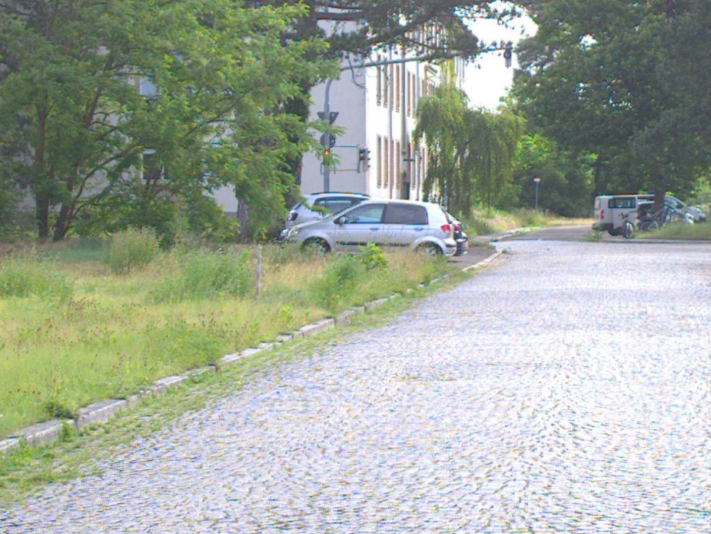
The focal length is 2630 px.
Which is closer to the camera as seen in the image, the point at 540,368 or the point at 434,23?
the point at 540,368

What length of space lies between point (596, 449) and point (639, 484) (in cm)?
191

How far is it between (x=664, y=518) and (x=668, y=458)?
108 inches

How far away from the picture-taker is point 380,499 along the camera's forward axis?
1311 cm

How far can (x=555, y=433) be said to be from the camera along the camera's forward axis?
1633 cm

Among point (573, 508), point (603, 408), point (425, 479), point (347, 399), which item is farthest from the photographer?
point (347, 399)

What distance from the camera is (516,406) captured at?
19138mm

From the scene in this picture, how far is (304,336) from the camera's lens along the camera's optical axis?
28839mm

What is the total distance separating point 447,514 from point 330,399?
26.2 ft

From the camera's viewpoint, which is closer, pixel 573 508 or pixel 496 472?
pixel 573 508

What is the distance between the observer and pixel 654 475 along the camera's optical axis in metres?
13.7

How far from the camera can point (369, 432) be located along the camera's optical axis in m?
17.1

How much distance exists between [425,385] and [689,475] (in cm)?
734

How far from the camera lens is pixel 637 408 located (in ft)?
60.3

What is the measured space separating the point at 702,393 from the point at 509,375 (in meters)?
3.28

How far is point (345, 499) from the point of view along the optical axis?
1315 centimetres

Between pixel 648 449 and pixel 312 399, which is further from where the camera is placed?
pixel 312 399

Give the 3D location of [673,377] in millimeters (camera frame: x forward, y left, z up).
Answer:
(21912, -2646, -914)

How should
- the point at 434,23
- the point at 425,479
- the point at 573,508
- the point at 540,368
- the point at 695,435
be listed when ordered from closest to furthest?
the point at 573,508
the point at 425,479
the point at 695,435
the point at 540,368
the point at 434,23

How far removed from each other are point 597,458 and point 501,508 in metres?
2.48

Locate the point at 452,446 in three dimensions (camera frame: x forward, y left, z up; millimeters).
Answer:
(15882, -583, -1074)

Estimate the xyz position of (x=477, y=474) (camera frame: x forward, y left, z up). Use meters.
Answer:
(13.91, -0.64, -1.09)

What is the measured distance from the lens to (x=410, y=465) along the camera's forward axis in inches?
585
